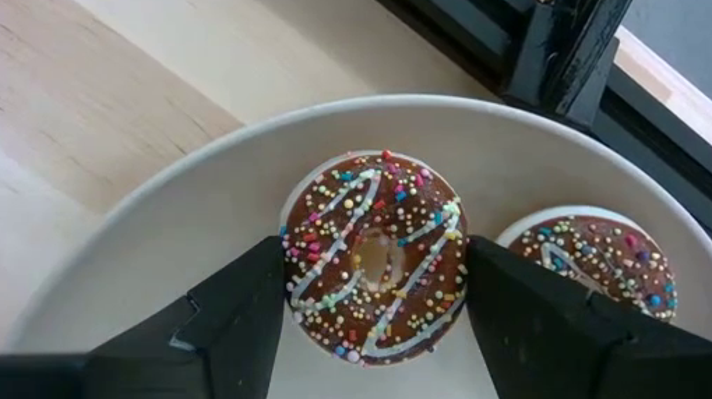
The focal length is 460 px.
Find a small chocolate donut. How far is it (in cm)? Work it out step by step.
Location: (585, 242)
Opposite edges: (529, 215), (675, 285)
Apparent size = sqrt((675 - 529)^2 + (285 - 215)^2) = 162 px
Physical size ≈ 3.8 cm
Depth = focal length * physical size / apparent size = 460 * 3.8 / 162 = 10.8 cm
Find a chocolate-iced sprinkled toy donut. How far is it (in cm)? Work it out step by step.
Location: (372, 218)
Opposite edges: (373, 151), (373, 364)
Apparent size = 364 - 151 = 213 px
Physical size ≈ 4.5 cm
Depth = focal length * physical size / apparent size = 460 * 4.5 / 213 = 9.7 cm
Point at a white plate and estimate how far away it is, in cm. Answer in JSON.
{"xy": [520, 165], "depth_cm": 11.3}
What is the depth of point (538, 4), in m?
0.115
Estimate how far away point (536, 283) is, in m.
0.081
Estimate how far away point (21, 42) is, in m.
0.121
